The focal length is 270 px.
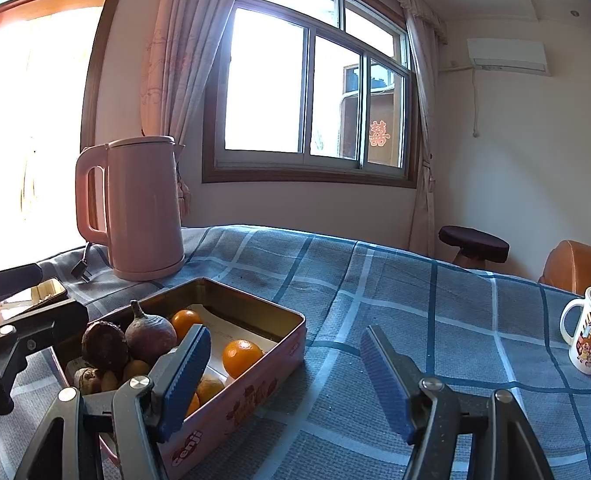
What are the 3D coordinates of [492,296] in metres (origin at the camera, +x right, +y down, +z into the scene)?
(0.290, 0.077, 0.308)

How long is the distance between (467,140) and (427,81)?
2.113 feet

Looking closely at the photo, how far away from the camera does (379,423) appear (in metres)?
0.167

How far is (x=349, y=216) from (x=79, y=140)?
161.1 centimetres

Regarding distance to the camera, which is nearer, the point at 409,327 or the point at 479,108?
the point at 409,327

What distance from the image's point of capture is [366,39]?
1657mm

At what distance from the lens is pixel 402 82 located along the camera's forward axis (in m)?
1.913

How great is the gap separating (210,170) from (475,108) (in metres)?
2.319

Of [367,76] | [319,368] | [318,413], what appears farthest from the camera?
[367,76]

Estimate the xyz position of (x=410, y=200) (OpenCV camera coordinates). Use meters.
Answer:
(1.003, -0.359, 2.184)

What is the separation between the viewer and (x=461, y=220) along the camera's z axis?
6.997ft

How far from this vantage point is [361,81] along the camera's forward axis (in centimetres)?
164.5

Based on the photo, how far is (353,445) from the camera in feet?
0.481

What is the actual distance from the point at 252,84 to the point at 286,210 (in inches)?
28.38

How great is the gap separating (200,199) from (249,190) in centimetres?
25.7

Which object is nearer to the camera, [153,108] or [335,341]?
[335,341]

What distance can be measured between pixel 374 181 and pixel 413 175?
22.95 inches

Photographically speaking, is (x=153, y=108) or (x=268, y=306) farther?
(x=153, y=108)

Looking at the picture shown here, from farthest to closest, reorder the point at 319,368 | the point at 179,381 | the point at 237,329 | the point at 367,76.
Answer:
the point at 367,76 > the point at 237,329 > the point at 319,368 > the point at 179,381

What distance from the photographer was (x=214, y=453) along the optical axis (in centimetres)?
13.2

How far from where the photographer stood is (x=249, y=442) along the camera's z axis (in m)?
0.145

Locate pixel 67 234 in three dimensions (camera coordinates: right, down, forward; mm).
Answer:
(-969, -46, 835)

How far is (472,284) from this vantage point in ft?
1.089
